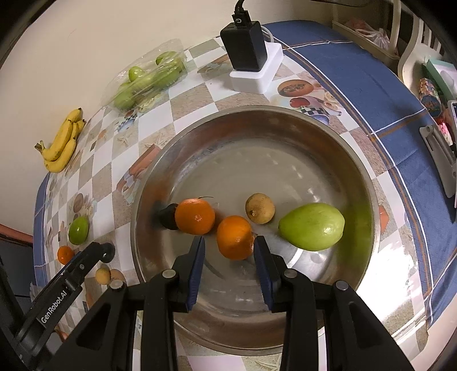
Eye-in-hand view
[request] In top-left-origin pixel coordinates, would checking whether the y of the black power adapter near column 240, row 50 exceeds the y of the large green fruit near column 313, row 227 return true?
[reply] no
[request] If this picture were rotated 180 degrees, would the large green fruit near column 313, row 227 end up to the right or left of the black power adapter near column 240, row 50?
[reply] left
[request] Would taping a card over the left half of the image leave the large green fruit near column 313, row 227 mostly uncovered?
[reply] yes
